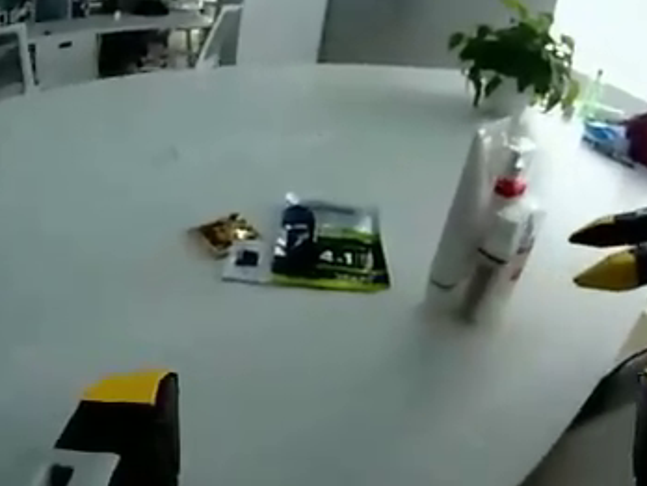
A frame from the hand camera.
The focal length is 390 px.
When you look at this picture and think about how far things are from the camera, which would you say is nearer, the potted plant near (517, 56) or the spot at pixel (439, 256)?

the spot at pixel (439, 256)

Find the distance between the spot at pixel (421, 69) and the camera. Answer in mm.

It's about 1463 millimetres away.

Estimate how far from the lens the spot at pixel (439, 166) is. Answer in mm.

It's about 654 millimetres away.

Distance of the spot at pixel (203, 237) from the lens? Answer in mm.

About 429 millimetres from the camera.

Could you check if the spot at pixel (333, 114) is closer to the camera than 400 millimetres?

no

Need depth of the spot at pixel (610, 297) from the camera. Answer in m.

That's 0.390 metres.

